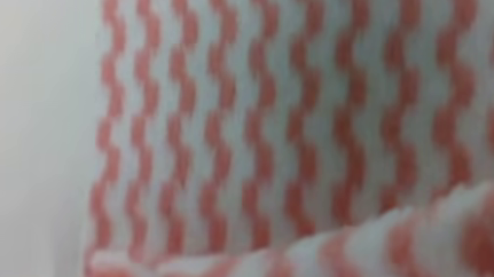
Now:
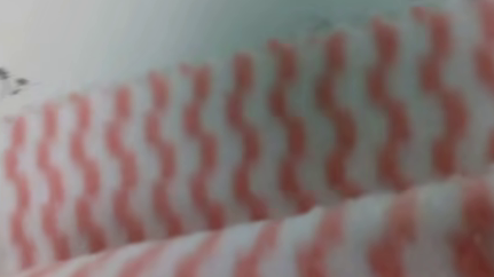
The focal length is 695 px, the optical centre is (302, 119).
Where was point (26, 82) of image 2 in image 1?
out of view
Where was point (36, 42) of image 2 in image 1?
out of view
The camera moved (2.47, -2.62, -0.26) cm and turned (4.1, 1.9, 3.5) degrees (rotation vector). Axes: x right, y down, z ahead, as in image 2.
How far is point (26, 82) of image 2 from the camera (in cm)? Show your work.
Match in image 1: out of view, so can't triangulate
Estimated depth ≈ 24.3 cm
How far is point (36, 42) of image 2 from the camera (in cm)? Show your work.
Match in image 1: out of view, so can't triangulate
Estimated depth ≈ 24.6 cm
